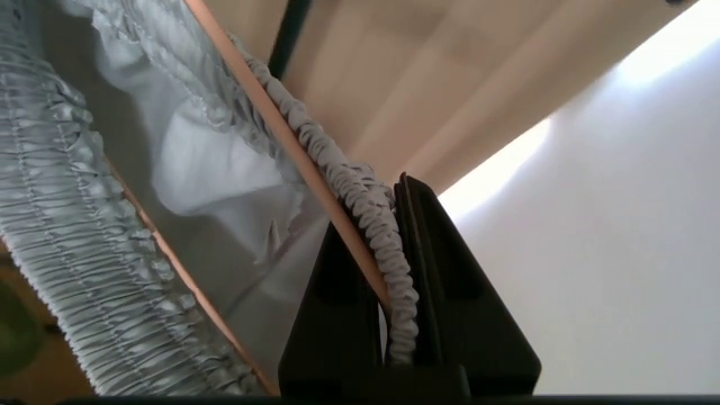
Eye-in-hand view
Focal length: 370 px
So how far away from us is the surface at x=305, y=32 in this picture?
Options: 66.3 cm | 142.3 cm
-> 66.3 cm
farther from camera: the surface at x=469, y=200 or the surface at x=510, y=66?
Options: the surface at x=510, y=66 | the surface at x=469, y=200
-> the surface at x=469, y=200
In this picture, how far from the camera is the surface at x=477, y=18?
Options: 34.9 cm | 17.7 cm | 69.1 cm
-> 69.1 cm
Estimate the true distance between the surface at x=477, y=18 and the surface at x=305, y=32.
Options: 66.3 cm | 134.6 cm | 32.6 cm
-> 32.6 cm
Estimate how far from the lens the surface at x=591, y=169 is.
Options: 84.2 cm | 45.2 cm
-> 84.2 cm
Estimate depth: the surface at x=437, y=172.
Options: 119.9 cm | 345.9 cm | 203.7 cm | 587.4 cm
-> 119.9 cm
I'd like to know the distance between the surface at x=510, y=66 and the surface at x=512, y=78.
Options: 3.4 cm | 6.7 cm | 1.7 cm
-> 3.4 cm
